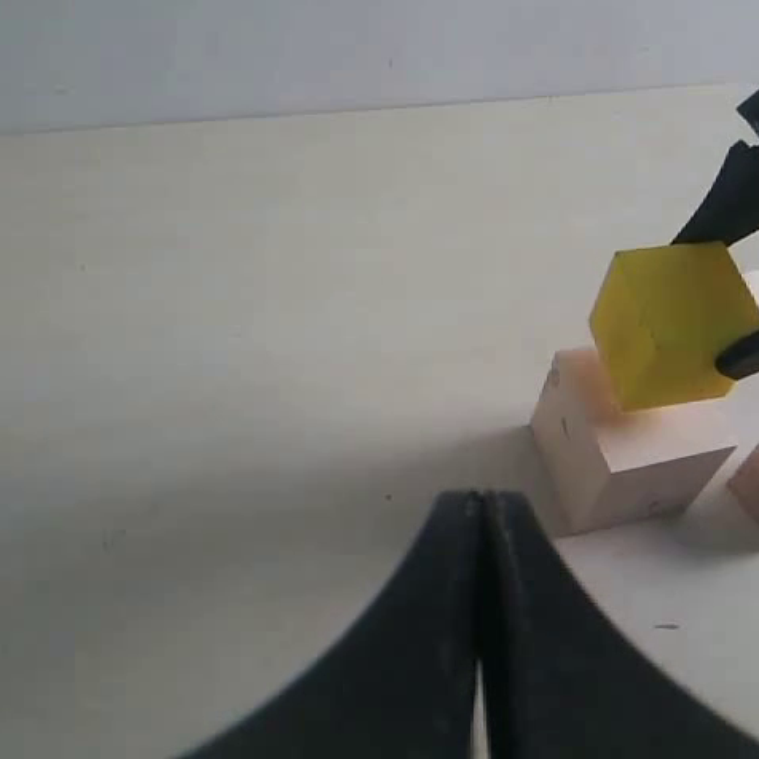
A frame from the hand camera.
Question: Can you tell how far the grainy wooden cube at column 622, row 467 is from the camera?
Answer: 405 millimeters

Question: I'm curious how wide the yellow cube at column 672, row 305 is.
Answer: 81 millimeters

